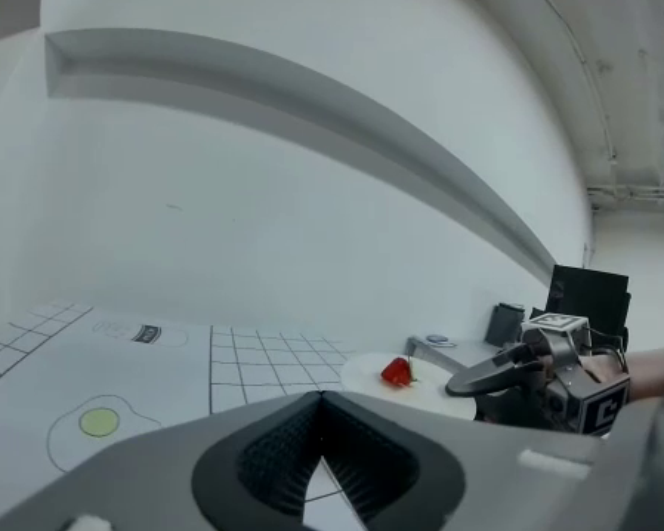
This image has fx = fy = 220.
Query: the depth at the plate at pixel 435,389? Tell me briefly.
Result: 22.2 centimetres from the camera.
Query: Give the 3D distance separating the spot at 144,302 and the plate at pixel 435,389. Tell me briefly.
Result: Close to 68.8 centimetres.
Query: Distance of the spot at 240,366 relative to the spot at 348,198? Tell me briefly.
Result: 58.1 centimetres
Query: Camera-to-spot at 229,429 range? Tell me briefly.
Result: About 6.3 centimetres.
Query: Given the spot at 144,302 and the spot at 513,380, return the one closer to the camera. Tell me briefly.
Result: Going with the spot at 513,380.
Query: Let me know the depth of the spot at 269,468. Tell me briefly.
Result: The depth is 5.9 centimetres.
